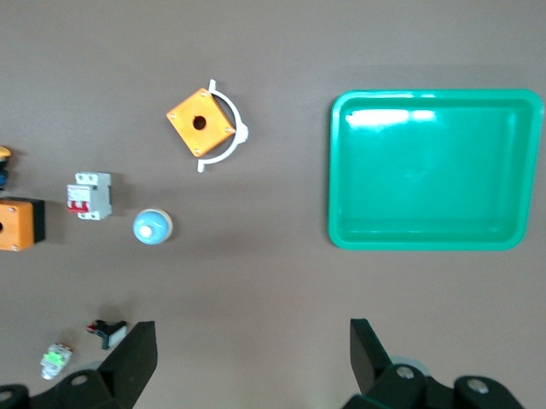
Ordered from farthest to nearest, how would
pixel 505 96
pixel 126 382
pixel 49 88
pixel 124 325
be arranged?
pixel 124 325 → pixel 49 88 → pixel 505 96 → pixel 126 382

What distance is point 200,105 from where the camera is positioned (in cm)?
49.3

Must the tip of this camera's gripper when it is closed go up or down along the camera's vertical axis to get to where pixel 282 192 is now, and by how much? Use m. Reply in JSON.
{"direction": "up", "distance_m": 0.082}

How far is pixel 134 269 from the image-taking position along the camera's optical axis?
618 millimetres

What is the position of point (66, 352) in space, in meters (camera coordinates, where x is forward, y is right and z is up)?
(0.634, -0.404, -0.285)

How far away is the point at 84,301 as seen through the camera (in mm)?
634

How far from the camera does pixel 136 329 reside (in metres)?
0.139

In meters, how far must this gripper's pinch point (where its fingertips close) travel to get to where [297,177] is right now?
0.427

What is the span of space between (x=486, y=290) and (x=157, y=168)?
637 millimetres

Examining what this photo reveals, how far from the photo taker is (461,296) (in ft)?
1.988

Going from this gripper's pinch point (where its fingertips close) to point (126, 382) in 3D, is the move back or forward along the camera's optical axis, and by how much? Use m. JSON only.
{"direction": "back", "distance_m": 0.044}

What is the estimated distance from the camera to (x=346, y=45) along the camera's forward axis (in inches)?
20.88

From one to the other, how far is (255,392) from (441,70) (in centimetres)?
68.5

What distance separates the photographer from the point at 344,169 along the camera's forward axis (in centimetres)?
56.8

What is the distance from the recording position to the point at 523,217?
1.782ft

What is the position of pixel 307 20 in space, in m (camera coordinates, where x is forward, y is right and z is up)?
(0.525, 0.052, 0.297)

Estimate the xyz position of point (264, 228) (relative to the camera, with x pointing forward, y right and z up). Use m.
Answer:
(0.594, -0.020, -0.041)

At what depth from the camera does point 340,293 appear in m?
0.613

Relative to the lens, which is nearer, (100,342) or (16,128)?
(16,128)

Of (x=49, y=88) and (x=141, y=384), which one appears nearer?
(x=141, y=384)

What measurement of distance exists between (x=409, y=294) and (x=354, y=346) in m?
0.524

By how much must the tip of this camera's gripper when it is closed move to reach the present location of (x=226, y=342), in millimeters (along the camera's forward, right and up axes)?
(477, -84, -206)

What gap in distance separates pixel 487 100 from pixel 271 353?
0.585 meters

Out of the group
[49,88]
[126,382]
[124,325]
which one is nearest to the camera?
[126,382]

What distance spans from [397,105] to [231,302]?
457 mm

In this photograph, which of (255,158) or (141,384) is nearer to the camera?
(141,384)

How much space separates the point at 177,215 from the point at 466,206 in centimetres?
50.9
